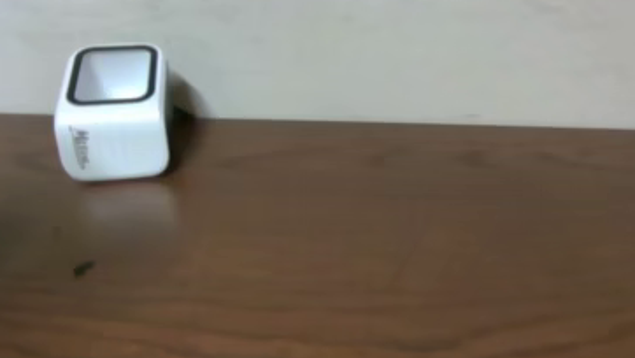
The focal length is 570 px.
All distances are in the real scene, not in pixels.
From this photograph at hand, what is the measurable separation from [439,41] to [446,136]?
0.313 feet

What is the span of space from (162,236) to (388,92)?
28.5 centimetres

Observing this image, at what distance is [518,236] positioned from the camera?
41.7cm

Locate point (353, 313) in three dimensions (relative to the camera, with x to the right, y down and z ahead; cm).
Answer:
(2.3, 8.4, 35.2)

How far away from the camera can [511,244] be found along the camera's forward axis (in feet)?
1.339

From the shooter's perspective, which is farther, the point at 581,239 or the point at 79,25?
the point at 79,25

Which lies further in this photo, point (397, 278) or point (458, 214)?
point (458, 214)

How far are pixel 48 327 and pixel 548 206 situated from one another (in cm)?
37.1

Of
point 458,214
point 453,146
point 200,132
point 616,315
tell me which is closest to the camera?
point 616,315

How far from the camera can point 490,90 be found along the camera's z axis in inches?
23.10

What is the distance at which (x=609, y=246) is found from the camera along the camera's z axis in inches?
15.76

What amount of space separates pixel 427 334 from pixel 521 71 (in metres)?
0.348

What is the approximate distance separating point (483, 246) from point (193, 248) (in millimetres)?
211

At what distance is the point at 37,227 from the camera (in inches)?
17.91

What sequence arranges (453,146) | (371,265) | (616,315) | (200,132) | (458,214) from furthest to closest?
(200,132)
(453,146)
(458,214)
(371,265)
(616,315)

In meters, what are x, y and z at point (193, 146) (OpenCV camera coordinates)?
(-0.118, -0.031, 0.575)

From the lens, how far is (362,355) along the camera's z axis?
32.1cm

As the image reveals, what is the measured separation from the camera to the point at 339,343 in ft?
1.086

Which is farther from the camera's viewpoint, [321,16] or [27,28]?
[27,28]

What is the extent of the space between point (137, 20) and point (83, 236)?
25.4cm

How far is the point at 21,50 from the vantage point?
2.054 feet

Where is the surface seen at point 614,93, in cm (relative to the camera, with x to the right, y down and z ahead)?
(31.3, -9.0, 57.2)

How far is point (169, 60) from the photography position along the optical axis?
24.16 inches
